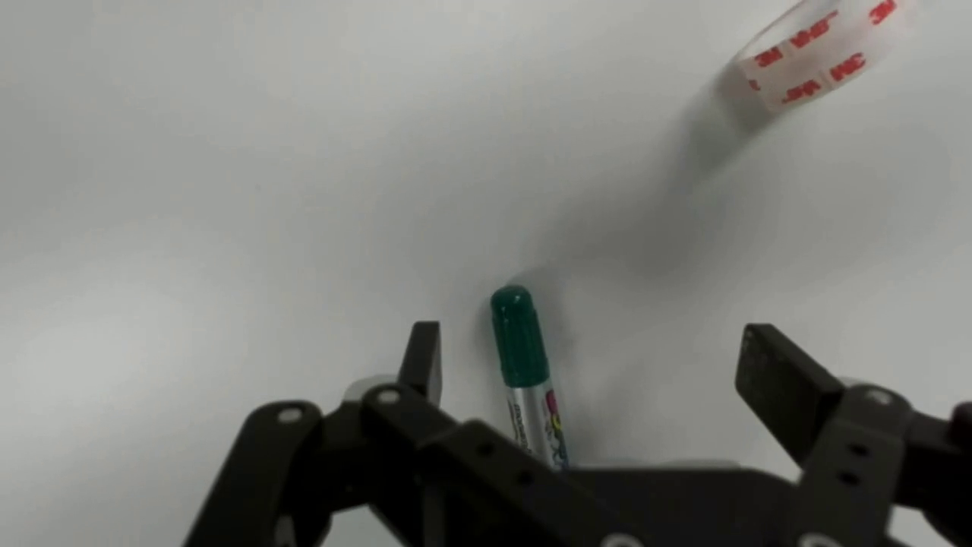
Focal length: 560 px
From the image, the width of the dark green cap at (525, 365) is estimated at 1.6 cm.
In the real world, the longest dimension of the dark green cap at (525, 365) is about 3.6 cm.
